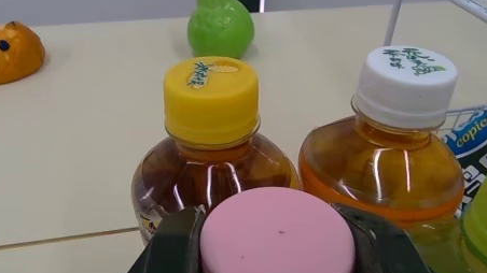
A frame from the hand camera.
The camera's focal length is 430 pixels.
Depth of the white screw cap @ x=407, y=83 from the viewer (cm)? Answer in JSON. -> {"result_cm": 13.0}
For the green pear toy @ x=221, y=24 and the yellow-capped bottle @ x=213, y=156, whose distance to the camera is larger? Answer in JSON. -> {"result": "green pear toy"}
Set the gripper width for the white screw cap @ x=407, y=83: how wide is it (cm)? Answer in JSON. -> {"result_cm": 2.9}
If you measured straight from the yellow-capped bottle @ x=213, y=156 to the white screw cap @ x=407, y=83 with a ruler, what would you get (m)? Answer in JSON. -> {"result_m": 0.064}
